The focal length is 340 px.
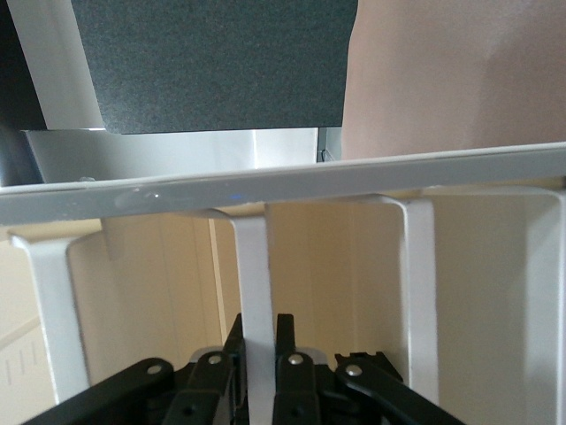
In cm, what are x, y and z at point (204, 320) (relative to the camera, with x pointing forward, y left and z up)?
(24.2, 5.7, -7.4)

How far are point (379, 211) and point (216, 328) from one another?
165 mm

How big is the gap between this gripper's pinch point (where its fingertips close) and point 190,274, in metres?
0.09

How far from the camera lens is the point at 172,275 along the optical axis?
198mm

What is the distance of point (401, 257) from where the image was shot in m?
0.15

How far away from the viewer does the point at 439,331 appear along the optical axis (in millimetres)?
208

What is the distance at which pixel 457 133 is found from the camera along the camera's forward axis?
262mm

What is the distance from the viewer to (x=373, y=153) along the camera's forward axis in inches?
17.44

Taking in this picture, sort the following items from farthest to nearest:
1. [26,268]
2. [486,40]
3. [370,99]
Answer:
[370,99], [486,40], [26,268]

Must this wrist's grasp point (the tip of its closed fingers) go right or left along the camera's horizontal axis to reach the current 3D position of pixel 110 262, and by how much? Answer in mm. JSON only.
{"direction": "left", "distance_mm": 61}

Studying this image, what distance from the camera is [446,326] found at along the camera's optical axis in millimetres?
208

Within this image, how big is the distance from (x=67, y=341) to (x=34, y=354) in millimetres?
105

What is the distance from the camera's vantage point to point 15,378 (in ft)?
0.58

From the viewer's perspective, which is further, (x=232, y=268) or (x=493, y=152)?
(x=232, y=268)

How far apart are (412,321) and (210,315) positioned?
16.2 cm

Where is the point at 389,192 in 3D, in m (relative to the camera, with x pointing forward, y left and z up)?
(0.135, -0.041, 0.009)

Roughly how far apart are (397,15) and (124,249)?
0.36 meters

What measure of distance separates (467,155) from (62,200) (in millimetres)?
145

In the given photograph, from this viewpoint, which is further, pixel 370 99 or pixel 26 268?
pixel 370 99

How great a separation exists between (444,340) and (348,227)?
0.09 meters

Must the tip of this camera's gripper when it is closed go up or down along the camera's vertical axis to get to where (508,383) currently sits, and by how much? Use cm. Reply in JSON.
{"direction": "down", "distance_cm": 2.9}

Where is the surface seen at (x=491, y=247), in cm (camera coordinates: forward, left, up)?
(18.0, -10.9, -1.7)

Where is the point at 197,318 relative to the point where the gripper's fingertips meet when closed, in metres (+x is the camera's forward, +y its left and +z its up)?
(0.066, 0.049, -0.007)

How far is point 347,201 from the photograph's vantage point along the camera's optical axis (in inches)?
5.63

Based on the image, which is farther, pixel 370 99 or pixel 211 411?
pixel 370 99

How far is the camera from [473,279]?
0.19 meters

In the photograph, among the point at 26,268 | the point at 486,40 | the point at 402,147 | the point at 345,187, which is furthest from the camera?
the point at 402,147
